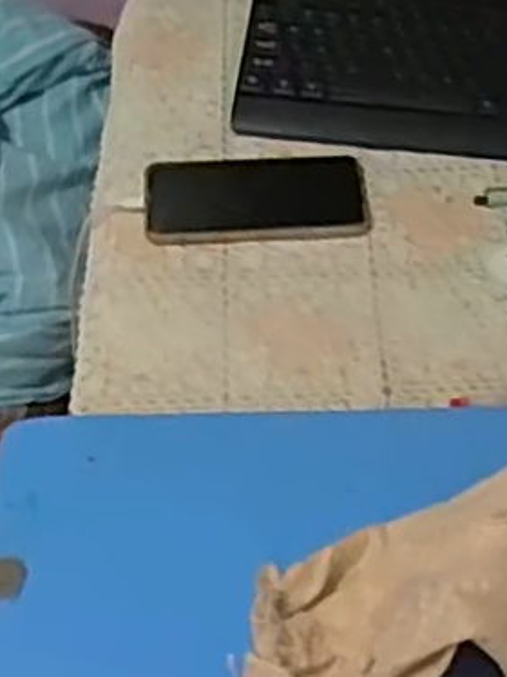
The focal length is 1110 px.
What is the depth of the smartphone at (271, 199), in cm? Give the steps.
Edge pixels: (144, 205), (366, 196)
Physical size across the view ≈ 16.8 cm
Size in pixels = sqrt((366 - 144)^2 + (205 - 196)^2) = 222 px
Distance = focal length * physical size / size in pixels = 1110 * 16.8 / 222 = 84.0 cm
